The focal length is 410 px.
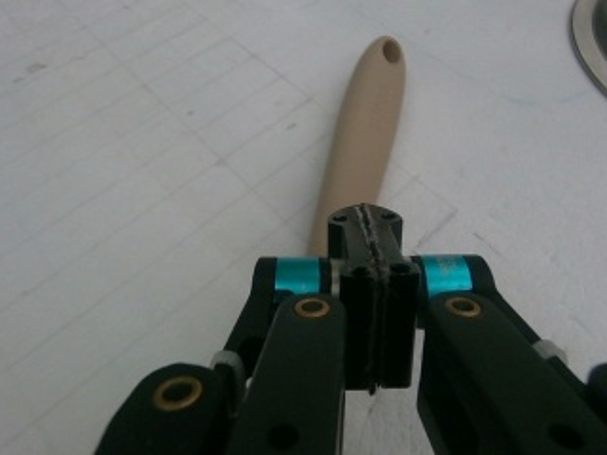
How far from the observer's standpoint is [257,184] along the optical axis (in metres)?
0.16

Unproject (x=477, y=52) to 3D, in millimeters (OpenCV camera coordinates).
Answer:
(81, -82, 189)

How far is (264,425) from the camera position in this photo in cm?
4.6

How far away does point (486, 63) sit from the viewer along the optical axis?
7.28 inches

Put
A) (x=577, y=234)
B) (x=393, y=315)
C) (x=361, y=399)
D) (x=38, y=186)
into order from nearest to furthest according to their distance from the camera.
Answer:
(x=393, y=315), (x=361, y=399), (x=577, y=234), (x=38, y=186)

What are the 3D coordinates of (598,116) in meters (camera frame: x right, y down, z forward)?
(0.124, -0.047, 0.167)

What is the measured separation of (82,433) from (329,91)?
5.99 inches

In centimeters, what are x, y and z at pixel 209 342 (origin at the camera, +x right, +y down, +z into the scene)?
(-2.9, 3.6, 12.9)

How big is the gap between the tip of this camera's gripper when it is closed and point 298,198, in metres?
0.05

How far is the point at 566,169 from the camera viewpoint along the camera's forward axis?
15.5 cm

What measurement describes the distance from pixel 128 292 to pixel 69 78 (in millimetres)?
116

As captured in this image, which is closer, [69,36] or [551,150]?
[551,150]

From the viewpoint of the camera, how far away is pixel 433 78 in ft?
0.60

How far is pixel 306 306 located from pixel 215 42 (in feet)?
0.57

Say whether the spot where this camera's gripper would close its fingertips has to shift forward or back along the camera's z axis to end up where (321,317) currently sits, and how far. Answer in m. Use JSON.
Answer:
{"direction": "back", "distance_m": 0.047}

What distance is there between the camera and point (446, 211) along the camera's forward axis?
0.15m

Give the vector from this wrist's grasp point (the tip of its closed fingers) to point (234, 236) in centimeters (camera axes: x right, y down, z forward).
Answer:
(-3.7, -0.3, 3.5)

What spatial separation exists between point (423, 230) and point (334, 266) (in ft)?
0.25

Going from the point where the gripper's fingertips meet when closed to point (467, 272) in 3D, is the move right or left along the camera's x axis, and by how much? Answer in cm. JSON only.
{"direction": "right", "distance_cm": 1.7}

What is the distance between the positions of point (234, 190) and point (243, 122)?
3.4 centimetres

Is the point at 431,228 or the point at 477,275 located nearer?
the point at 477,275

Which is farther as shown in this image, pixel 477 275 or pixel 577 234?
pixel 577 234

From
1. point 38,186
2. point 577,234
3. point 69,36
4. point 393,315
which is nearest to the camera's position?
point 393,315

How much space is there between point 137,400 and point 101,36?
207mm

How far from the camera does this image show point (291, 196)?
0.507 feet

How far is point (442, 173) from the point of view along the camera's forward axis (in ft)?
0.51

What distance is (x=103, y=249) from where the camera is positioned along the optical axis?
0.483 ft
